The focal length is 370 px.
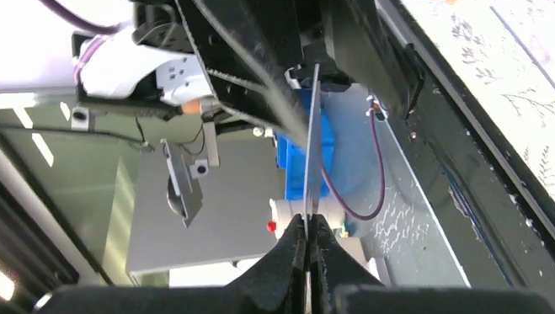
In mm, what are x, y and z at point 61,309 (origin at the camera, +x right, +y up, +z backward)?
(-19, -14, -34)

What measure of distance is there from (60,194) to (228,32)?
145.93 inches

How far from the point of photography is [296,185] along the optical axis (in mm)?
902

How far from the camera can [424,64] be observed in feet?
1.48

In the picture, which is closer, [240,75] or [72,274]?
[240,75]

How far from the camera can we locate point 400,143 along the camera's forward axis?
0.52 m

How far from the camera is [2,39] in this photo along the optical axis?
0.77 m

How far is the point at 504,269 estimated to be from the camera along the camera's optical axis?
1.081ft

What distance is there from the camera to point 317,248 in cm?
10.1

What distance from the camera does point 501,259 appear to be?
0.33 meters

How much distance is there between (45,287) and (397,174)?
147.06 inches

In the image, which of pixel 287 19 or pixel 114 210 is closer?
pixel 287 19

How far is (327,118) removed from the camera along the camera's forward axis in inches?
35.86

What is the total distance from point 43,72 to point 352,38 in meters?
0.85

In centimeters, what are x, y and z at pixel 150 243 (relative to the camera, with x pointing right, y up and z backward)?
(-81.7, -56.5, -241.8)

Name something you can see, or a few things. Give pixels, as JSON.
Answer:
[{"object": "card", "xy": [312, 147]}]

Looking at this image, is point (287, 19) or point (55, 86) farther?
point (55, 86)

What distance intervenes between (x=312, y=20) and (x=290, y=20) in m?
0.02
